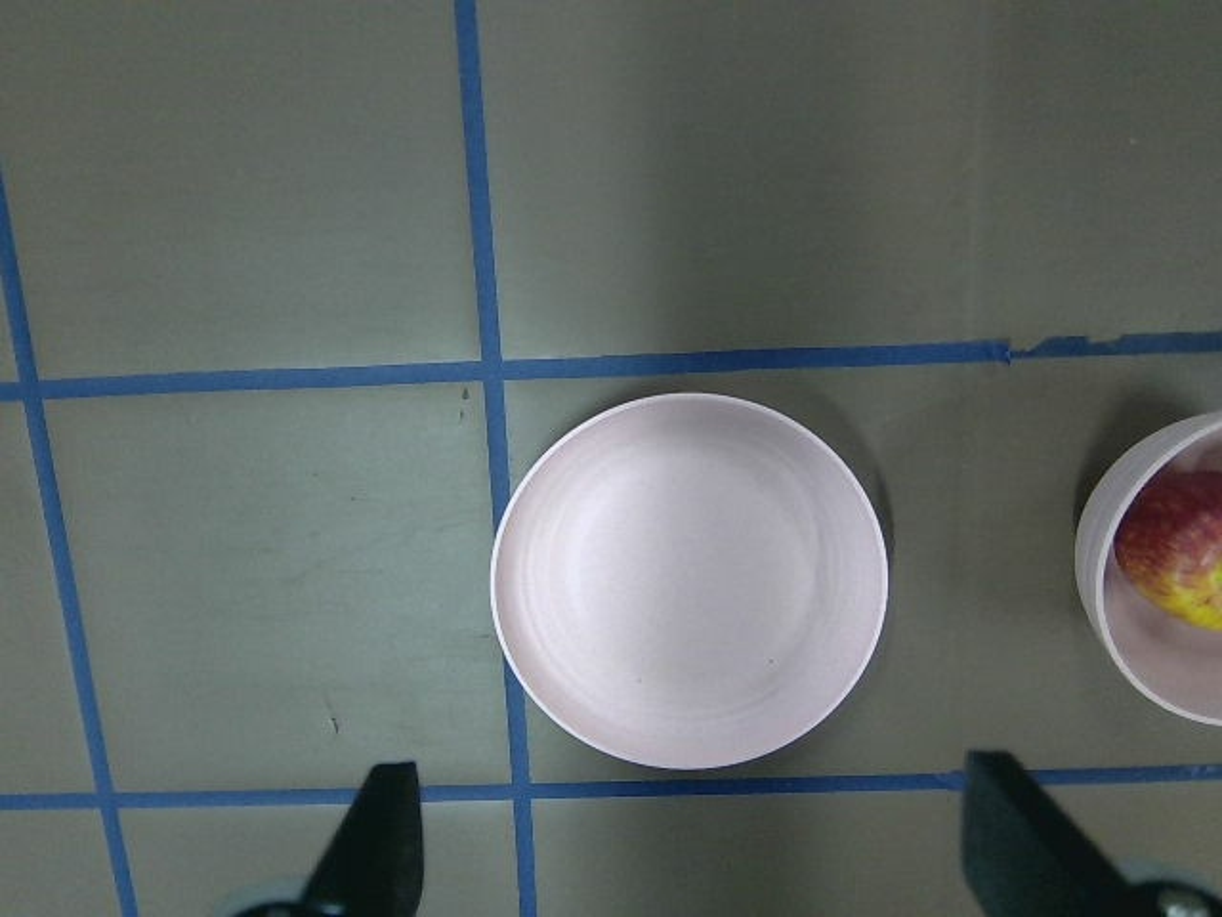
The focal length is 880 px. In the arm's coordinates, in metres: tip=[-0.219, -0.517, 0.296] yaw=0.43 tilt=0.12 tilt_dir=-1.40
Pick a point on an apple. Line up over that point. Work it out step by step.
Apple: pixel (1169, 535)
Where the gripper would land: (657, 448)
Offset right in the picture ≈ 0.237 m
Offset up in the picture ≈ -0.034 m
Picture right, in the arm's axes = (cos(yaw), sin(yaw)) = (cos(0.43), sin(0.43)) = (0.909, 0.417)
Picture up, in the arm's axes = (-sin(yaw), cos(yaw)) = (-0.417, 0.909)
Move = offset right × picture right + offset up × picture up = 0.237 × (0.909, 0.417) + (-0.034) × (-0.417, 0.909) = (0.230, 0.068) m
Target = tip + move = (-0.219, -0.517) + (0.230, 0.068) = (0.011, -0.449) m
Length of the move = √(0.230² + 0.068²) = 0.240 m
Already lined up (within 0.02 m)? 0.240 ≥ 0.02, so no
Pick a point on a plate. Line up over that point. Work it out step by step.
Plate: pixel (690, 554)
Where the gripper would land: (657, 448)
Offset right in the picture ≈ 0.017 m
Offset up in the picture ≈ -0.058 m
Picture right, in the arm's axes = (cos(yaw), sin(yaw)) = (cos(0.43), sin(0.43)) = (0.909, 0.417)
Picture up, in the arm's axes = (-sin(yaw), cos(yaw)) = (-0.417, 0.909)
Move = offset right × picture right + offset up × picture up = 0.017 × (0.909, 0.417) + (-0.058) × (-0.417, 0.909) = (0.040, -0.046) m
Target = tip + move = (-0.219, -0.517) + (0.040, -0.046) = (-0.179, -0.563) m
Length of the move = √(0.040² + (-0.046)²) = 0.061 m
Already lined up (within 0.02 m)? 0.061 ≥ 0.02, so no
